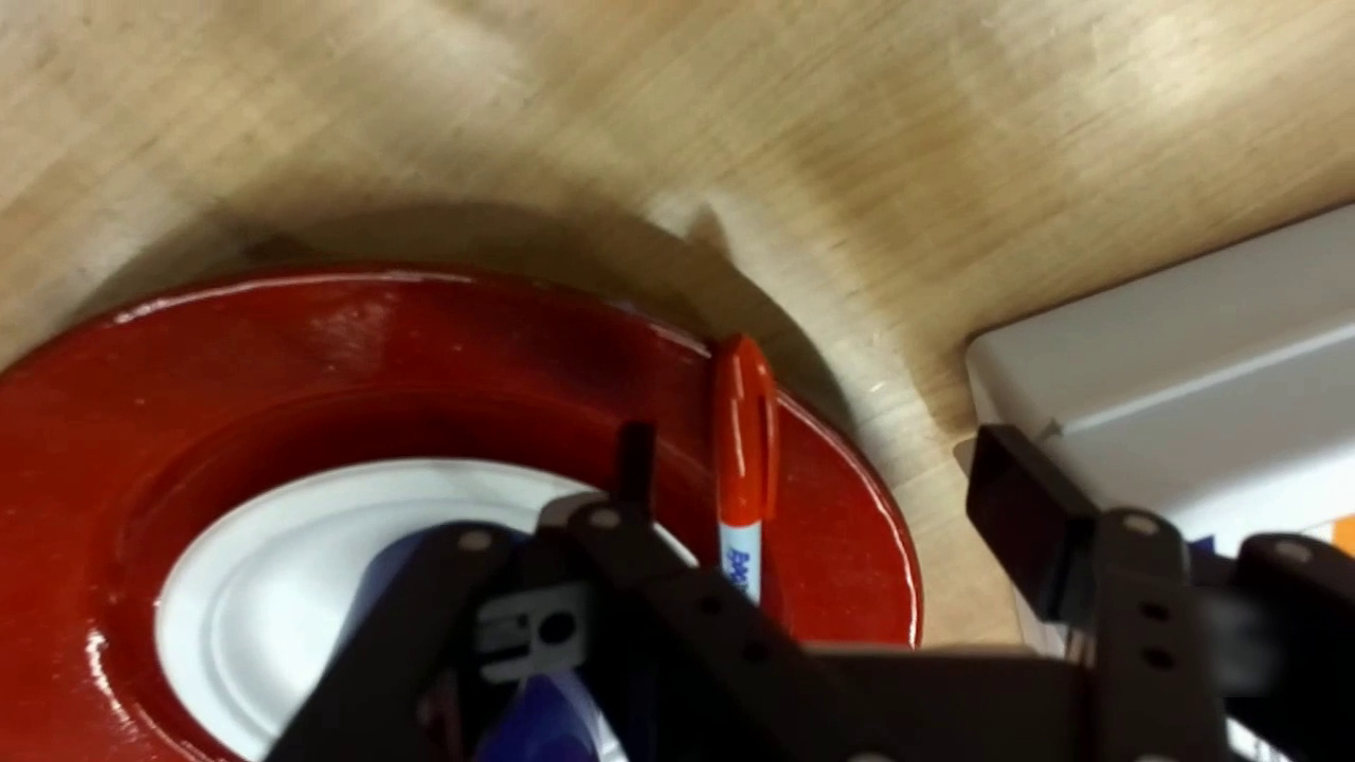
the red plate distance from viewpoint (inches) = 6
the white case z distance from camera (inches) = 6
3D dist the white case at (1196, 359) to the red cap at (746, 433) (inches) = 4
